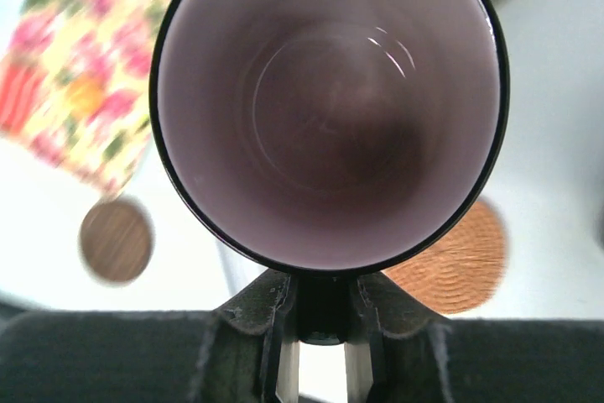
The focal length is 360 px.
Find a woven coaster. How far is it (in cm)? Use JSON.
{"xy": [117, 232], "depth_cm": 36.6}
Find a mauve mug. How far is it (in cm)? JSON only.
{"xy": [329, 101], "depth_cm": 13.7}
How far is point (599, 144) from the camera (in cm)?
26.5
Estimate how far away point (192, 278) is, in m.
0.349
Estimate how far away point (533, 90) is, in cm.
27.7
